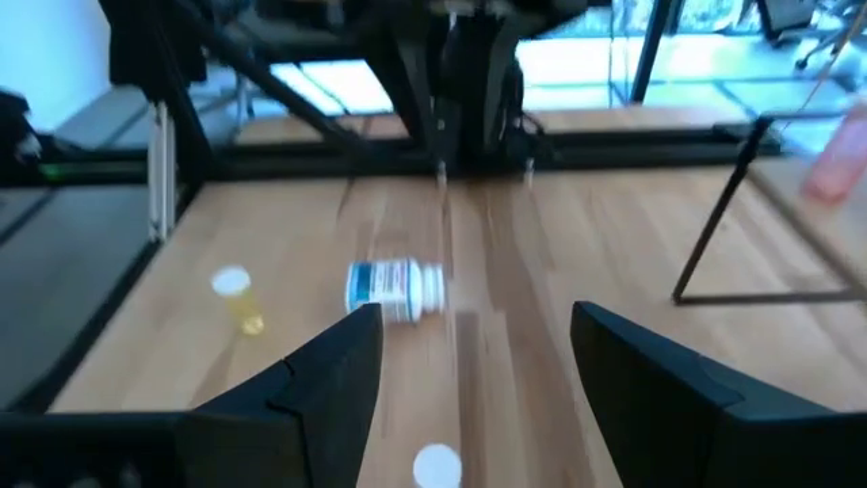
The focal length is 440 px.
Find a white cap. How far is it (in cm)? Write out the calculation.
Location: (438, 460)
Edges: (413, 465), (461, 465)
Span in pixels = 461 - 413 = 48 px
Physical span ≈ 2.6 cm
Distance from the camera = focal length * physical span / span in pixels = 440 * 2.6 / 48 = 23.8 cm
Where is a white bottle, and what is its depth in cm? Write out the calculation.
Location: (396, 283)
Edges: (346, 290), (443, 290)
Span in pixels = 443 - 346 = 97 px
Physical span ≈ 8.2 cm
Distance from the camera = focal length * physical span / span in pixels = 440 * 8.2 / 97 = 37.2 cm
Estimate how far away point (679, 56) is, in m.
3.08
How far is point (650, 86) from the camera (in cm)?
272.2
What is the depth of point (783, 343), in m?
0.36
